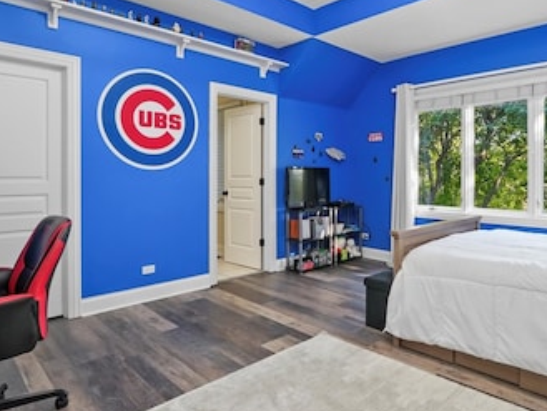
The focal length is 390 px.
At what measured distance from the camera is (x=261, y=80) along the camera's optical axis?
459 cm

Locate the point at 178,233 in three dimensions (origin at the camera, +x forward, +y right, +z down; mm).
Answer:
(4086, -920, 264)

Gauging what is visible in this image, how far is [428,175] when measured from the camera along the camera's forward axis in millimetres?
4866

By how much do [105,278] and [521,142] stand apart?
4.41 meters

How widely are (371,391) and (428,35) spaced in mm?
3642

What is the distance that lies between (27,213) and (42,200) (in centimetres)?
14

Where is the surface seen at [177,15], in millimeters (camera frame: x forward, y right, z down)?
(3827, -921, -1892)

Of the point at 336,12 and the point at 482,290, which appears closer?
the point at 482,290

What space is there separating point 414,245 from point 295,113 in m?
2.77

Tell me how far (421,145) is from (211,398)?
158 inches

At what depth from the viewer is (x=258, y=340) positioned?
2.88 metres

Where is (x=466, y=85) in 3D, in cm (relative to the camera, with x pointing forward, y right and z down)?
(422, 229, -142)

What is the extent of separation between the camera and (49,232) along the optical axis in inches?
80.3

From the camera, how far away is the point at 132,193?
12.4 feet

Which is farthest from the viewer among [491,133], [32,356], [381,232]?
[381,232]

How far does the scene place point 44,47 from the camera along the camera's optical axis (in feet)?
10.5

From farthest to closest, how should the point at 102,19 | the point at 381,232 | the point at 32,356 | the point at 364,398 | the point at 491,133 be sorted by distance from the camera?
the point at 381,232 → the point at 491,133 → the point at 102,19 → the point at 32,356 → the point at 364,398

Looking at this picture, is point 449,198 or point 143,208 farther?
point 449,198

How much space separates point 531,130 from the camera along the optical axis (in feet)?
12.5

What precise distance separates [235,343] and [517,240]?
220 cm

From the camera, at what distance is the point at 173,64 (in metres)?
3.89

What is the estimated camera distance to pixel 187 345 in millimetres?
2868

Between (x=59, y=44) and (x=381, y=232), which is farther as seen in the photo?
(x=381, y=232)
